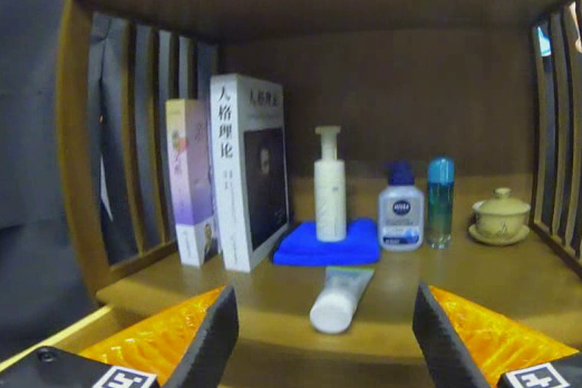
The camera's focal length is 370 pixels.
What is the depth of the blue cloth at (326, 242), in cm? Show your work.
Physical size ~ 12.9 cm
Opposite edges: (278, 244), (379, 241)
Apparent size = sqrt((379 - 278)**2 + (244 - 241)**2) = 101 px
Distance = focal length * physical size / apparent size = 370 * 12.9 / 101 = 47.3 cm
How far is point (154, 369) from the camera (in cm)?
7.5
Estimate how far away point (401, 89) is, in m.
0.564
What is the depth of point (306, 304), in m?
0.334
